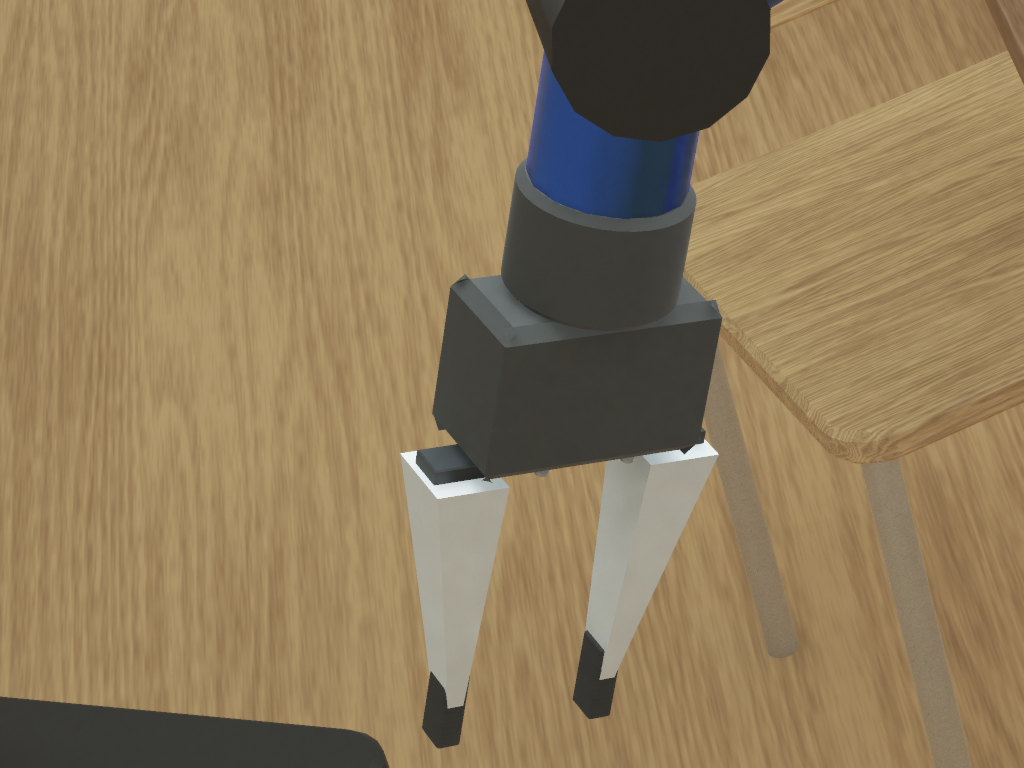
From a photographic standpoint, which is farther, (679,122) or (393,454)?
(393,454)

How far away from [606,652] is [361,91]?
286.8cm

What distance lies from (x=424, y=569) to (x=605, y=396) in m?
0.10

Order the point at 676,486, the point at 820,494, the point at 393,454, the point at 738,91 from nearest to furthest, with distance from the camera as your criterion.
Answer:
the point at 738,91 → the point at 676,486 → the point at 820,494 → the point at 393,454

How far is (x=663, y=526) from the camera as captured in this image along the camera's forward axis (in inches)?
49.65

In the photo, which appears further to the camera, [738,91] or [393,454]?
[393,454]

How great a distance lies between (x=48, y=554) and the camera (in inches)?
136.92

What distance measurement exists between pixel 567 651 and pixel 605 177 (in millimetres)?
2010

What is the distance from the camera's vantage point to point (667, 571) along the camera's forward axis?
3.20 metres

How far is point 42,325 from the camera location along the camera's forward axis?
3.85m

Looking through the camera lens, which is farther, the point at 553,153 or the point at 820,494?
the point at 820,494

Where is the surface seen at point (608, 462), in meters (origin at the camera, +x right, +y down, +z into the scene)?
(0.035, 0.028, 1.267)

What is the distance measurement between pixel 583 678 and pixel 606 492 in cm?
7.7

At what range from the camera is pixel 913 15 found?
154.77 inches

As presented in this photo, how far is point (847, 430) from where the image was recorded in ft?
8.21

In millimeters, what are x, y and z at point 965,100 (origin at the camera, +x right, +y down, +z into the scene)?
(365, -228, 2837)

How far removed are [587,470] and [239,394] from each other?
0.45 metres

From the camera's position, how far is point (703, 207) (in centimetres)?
280.3

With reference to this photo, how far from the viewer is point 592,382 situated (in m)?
1.20

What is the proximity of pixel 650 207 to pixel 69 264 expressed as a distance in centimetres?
284.1

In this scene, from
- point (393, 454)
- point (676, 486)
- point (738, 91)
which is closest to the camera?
point (738, 91)

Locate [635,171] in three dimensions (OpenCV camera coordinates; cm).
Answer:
(4.0, -6.9, 115.1)

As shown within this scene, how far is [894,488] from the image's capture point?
252.3 centimetres
